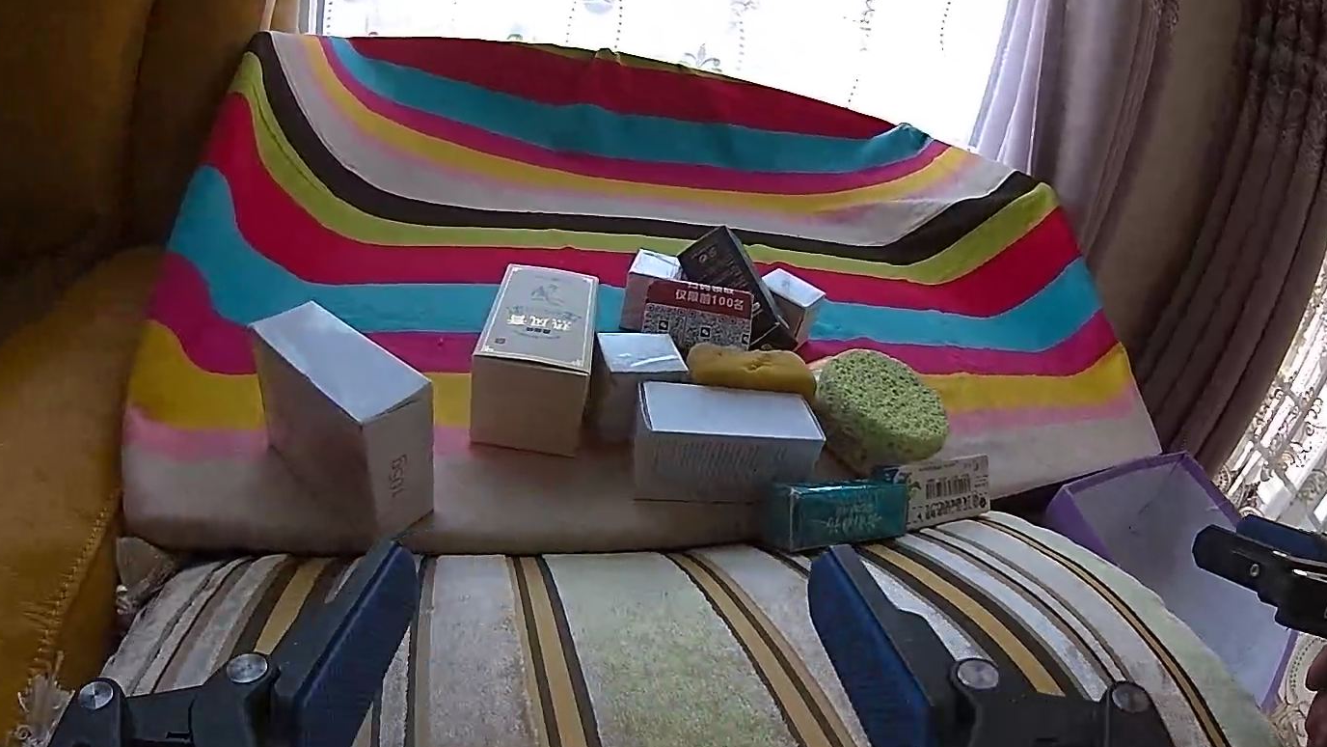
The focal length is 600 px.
From which side should air be blown at the green sponge at (883, 410) to move it toward the photo's middle, right or left?
Right.
With pixel columns counted from the left edge, is the green sponge at (883, 410)'s column minus the centre column negative or positive?
Positive.
